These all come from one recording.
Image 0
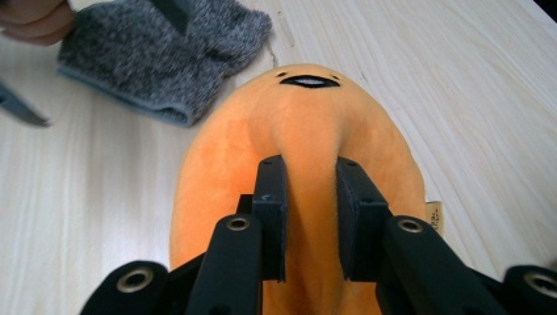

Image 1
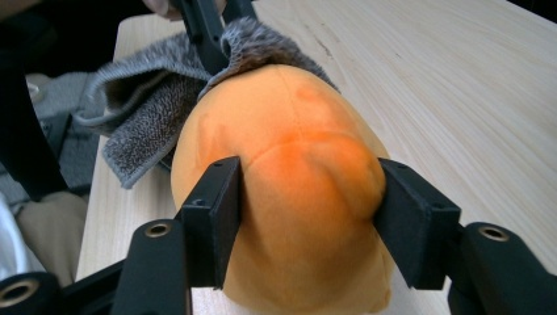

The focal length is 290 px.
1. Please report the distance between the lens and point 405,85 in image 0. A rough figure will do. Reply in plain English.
From the lens, point 405,85 in image 0 is about 27 cm away.
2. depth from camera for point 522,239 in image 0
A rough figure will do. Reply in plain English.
The camera sees point 522,239 in image 0 at a depth of 21 cm.
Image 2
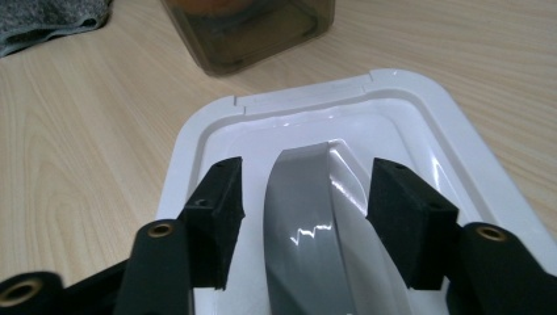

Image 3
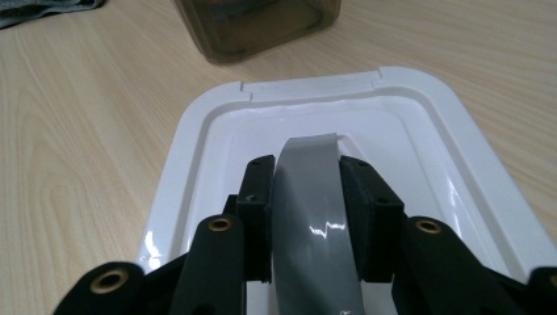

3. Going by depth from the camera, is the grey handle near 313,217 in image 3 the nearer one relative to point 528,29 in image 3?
yes
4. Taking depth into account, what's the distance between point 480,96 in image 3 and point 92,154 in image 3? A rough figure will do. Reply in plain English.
The segment joining point 480,96 in image 3 and point 92,154 in image 3 has a length of 25 cm.
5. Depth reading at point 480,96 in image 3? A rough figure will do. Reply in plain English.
The range from the camera to point 480,96 in image 3 is 18 cm.
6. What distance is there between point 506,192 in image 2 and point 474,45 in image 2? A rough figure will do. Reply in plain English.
Going straight from point 506,192 in image 2 to point 474,45 in image 2 covers 12 cm.
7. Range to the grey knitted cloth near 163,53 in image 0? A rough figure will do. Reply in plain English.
The range from the camera to the grey knitted cloth near 163,53 in image 0 is 24 cm.
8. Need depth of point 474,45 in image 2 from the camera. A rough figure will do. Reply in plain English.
The camera's distance to point 474,45 in image 2 comes out to 21 cm.
